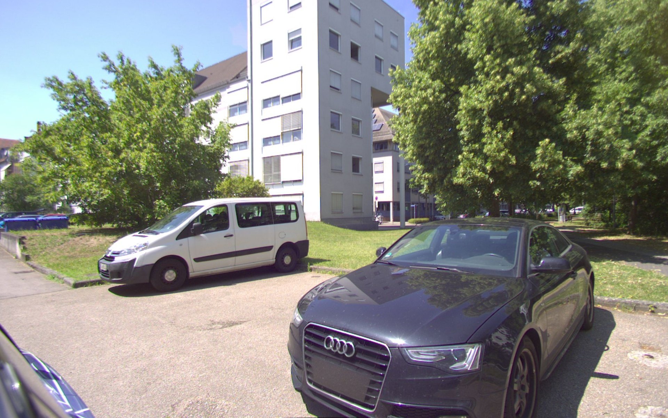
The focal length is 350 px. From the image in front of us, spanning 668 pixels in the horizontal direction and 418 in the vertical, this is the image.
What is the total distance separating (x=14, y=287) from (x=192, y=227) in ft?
14.7

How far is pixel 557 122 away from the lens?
10412 mm

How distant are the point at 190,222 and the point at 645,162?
1262 cm

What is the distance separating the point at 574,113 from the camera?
9899 millimetres

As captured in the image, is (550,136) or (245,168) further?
(245,168)

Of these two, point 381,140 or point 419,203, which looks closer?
point 381,140

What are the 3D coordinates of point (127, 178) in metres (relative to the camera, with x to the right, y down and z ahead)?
(-8.63, -1.20, 14.85)

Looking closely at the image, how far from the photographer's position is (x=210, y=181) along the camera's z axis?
14.9m

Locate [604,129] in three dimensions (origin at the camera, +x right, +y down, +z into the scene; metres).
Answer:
(7.14, -1.98, 8.99)

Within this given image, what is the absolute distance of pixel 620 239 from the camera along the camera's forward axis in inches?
639

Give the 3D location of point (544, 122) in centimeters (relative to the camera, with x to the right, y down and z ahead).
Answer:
(643, -248, 1037)

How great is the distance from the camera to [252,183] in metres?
23.9

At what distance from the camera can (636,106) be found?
452 inches

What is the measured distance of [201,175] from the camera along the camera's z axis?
14.8m

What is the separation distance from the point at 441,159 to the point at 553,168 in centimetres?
356

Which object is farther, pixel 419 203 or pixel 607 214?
pixel 419 203

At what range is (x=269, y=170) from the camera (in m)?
28.2

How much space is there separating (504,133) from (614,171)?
4.12m

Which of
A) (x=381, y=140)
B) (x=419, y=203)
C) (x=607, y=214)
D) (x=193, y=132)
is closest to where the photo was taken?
(x=193, y=132)

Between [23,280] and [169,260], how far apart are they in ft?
16.1

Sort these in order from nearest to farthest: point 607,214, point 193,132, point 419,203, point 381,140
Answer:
point 193,132 → point 607,214 → point 381,140 → point 419,203

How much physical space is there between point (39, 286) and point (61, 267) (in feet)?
8.07

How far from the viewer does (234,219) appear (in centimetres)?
801
